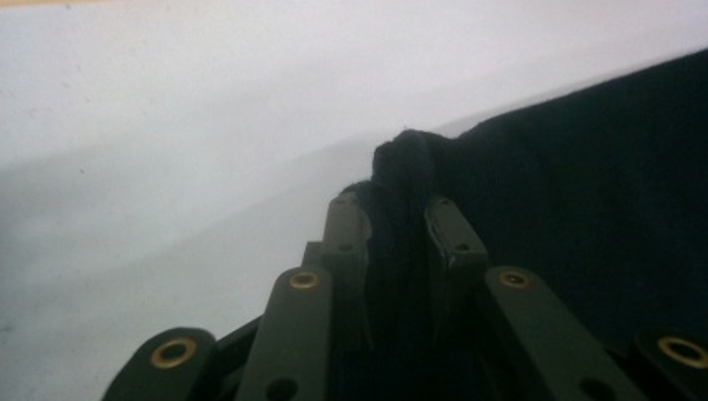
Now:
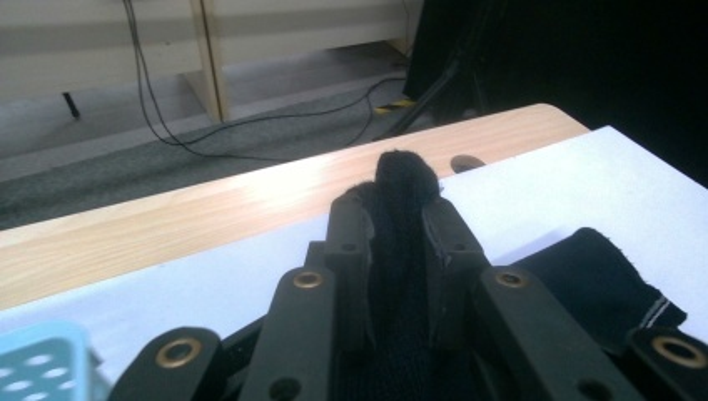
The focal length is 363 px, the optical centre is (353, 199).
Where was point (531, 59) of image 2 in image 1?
out of view
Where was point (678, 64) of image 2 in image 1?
out of view
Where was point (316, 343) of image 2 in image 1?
on the gripper
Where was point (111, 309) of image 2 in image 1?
out of view
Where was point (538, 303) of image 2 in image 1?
on the gripper
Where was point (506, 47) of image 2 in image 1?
out of view
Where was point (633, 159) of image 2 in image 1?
out of view
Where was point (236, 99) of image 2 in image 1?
out of view
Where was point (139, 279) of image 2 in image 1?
[22, 22]
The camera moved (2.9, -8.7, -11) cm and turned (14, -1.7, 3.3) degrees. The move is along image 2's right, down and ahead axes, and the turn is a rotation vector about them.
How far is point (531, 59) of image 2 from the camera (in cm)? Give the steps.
Match in image 1: out of view, so can't triangulate
Depth ≈ 127.3 cm
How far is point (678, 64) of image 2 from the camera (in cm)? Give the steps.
Match in image 1: out of view, so can't triangulate
Depth ≈ 90.1 cm
